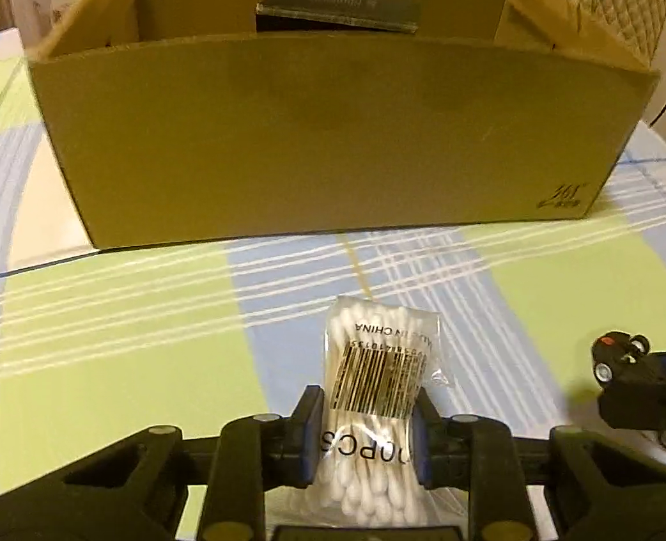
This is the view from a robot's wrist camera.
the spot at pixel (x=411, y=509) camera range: 4.8in
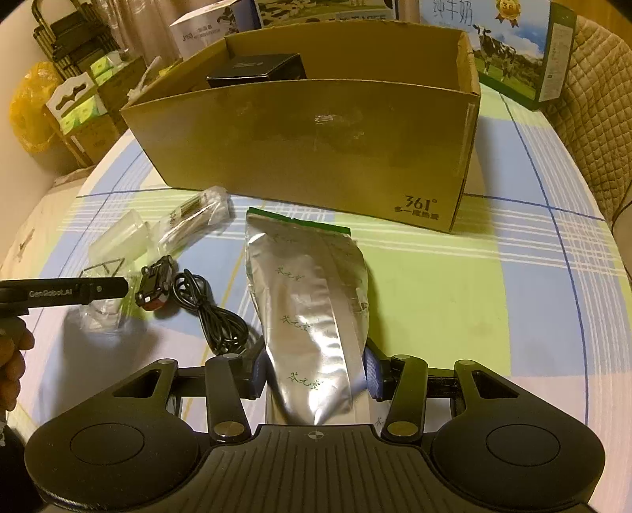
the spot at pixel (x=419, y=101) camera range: 5.6in
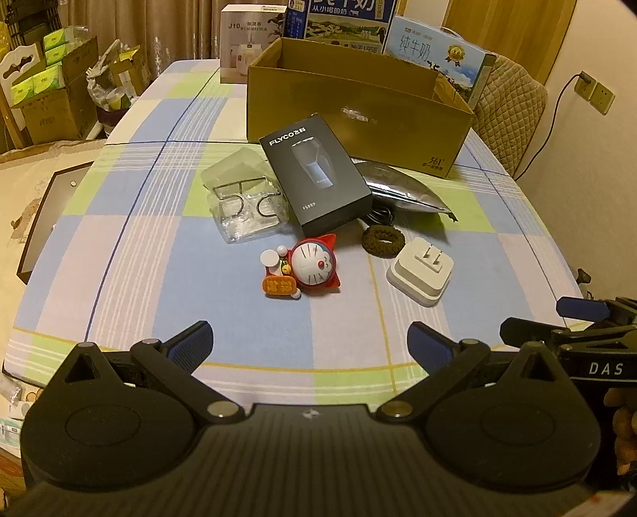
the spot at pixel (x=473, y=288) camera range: 12.6in
